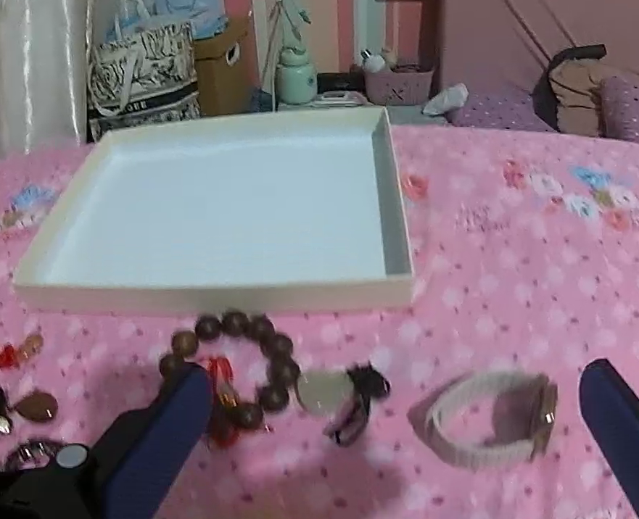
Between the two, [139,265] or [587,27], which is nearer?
[139,265]

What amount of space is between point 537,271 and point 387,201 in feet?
0.471

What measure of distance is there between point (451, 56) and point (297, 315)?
3.232 ft

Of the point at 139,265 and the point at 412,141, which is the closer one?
the point at 139,265

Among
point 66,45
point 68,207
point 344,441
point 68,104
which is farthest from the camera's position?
point 68,104

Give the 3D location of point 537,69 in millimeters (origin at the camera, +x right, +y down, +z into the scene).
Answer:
(579, -520, 1031)

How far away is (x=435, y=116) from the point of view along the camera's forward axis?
1103 mm

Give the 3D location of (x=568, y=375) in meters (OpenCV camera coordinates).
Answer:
(0.158, 0.079, 0.251)

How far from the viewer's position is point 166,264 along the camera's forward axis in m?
0.365

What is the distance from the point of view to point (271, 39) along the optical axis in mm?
1196

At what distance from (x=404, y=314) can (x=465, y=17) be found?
98.3 centimetres

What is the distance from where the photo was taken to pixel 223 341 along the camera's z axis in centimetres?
30.8

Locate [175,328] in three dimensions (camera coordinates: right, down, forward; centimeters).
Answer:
(-10.8, 5.2, 31.8)

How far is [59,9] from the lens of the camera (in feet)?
2.015

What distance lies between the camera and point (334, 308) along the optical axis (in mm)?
313

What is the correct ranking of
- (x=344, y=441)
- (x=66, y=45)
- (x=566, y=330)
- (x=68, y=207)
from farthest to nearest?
(x=66, y=45)
(x=68, y=207)
(x=566, y=330)
(x=344, y=441)

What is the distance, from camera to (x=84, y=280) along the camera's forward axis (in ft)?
1.175

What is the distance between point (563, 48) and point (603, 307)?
1038mm

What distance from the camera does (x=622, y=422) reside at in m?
0.075

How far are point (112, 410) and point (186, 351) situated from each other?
0.230 ft

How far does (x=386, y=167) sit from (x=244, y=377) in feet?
0.774

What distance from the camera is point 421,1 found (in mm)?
1083

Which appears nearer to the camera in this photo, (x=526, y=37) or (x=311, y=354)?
(x=311, y=354)
